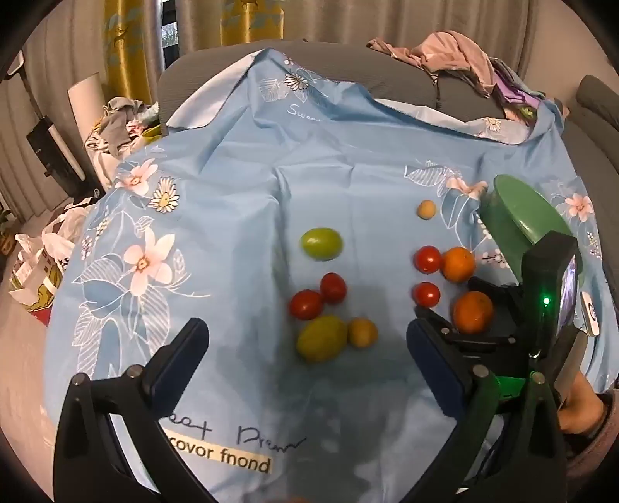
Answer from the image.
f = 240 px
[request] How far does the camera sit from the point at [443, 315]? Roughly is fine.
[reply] 215 millimetres
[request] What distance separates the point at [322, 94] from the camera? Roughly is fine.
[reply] 451 millimetres
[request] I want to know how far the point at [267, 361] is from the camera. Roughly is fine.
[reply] 159 millimetres
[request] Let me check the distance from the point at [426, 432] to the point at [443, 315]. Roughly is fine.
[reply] 122 millimetres
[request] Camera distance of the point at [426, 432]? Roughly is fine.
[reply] 135 millimetres
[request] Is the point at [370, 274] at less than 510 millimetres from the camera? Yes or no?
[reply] yes
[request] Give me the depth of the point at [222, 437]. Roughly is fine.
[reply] 135 millimetres
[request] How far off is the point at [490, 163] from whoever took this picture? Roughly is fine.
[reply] 415 millimetres
